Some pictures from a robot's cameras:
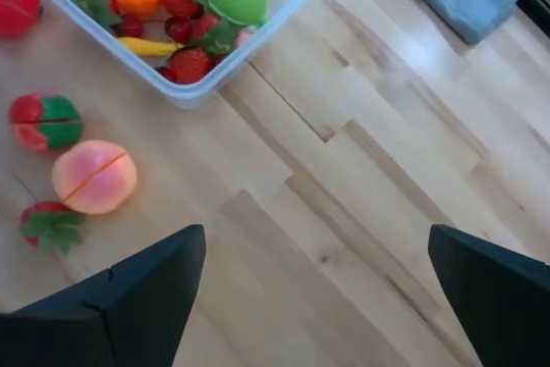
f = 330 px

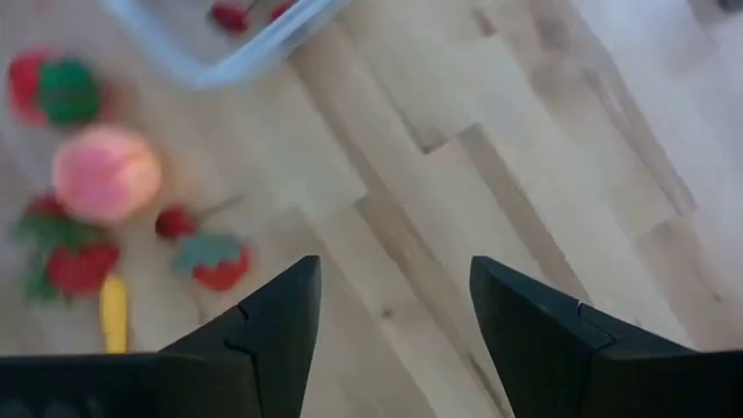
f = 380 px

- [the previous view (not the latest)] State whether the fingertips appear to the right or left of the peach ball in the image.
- Right.
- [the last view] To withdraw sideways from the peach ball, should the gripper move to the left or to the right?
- Right.
